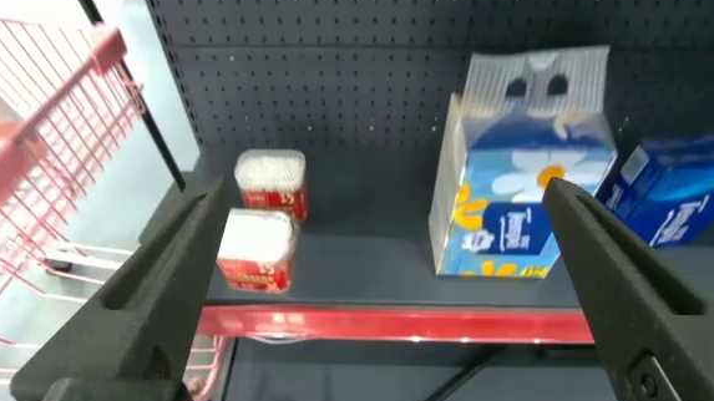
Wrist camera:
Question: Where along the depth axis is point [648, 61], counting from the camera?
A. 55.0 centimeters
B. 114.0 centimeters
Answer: A.

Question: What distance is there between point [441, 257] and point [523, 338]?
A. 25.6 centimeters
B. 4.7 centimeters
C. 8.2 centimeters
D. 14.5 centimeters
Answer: D.

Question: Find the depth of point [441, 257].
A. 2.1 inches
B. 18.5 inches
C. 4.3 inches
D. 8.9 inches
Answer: B.

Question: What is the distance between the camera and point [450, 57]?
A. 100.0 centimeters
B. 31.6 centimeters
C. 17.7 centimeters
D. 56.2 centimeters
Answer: D.

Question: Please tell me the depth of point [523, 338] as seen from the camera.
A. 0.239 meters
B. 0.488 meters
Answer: B.

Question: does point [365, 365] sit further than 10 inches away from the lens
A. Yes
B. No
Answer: A.

